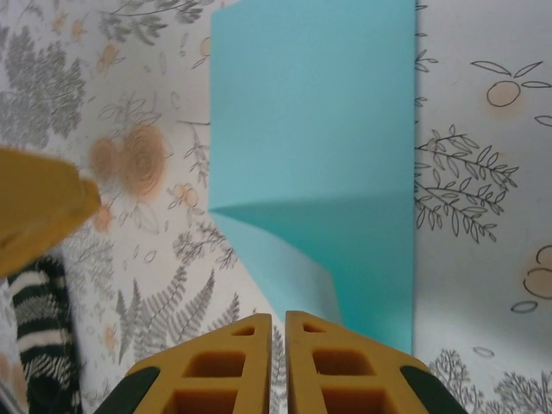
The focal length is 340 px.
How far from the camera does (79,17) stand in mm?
238

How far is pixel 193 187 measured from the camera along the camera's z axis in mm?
180

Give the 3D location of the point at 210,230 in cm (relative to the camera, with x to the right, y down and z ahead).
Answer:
(-3.4, 1.2, 17.4)

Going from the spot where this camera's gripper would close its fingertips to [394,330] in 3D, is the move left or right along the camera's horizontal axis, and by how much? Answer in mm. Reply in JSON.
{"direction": "right", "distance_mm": 43}

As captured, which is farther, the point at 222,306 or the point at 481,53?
the point at 222,306

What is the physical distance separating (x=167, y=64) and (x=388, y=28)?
0.399 ft

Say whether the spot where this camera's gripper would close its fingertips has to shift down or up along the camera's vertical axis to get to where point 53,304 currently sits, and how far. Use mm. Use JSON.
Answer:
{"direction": "down", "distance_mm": 38}

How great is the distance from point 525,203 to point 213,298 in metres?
0.14

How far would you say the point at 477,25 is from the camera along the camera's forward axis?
10.8 cm

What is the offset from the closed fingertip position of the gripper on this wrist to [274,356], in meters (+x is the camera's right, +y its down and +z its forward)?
(-0.002, 0.034, 0.061)

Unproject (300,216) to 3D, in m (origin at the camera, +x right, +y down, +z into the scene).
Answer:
(0.010, 0.005, 0.145)

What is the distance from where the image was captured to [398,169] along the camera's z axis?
4.81 inches

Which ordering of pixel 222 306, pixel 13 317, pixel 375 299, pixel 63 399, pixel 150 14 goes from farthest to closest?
pixel 13 317 → pixel 63 399 → pixel 150 14 → pixel 222 306 → pixel 375 299

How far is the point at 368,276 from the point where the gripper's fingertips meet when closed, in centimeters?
5.0

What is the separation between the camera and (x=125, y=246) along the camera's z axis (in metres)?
0.21

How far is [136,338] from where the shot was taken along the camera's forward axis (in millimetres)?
211

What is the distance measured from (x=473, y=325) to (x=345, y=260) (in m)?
0.05

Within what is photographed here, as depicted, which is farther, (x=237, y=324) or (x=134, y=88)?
(x=134, y=88)

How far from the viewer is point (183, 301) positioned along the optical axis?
187mm

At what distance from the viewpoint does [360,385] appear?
0.194 feet

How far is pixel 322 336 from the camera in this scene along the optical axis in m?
0.08

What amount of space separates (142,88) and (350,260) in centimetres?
15.8

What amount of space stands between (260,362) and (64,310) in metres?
0.24

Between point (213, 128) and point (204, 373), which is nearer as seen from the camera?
point (204, 373)

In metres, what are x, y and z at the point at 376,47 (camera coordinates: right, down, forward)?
(0.037, -0.059, 0.125)

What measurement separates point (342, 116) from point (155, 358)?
0.10 m

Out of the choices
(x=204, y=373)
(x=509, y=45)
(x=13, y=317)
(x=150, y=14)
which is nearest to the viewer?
(x=204, y=373)
